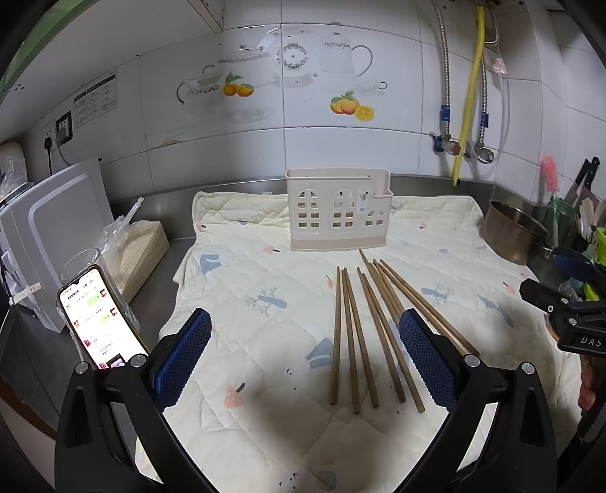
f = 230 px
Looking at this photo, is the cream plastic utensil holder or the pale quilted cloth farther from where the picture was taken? The cream plastic utensil holder.
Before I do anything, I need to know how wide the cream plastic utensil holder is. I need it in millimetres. Around 187 millimetres.
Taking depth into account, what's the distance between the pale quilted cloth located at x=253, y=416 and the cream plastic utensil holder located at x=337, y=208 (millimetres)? Around 337 millimetres.
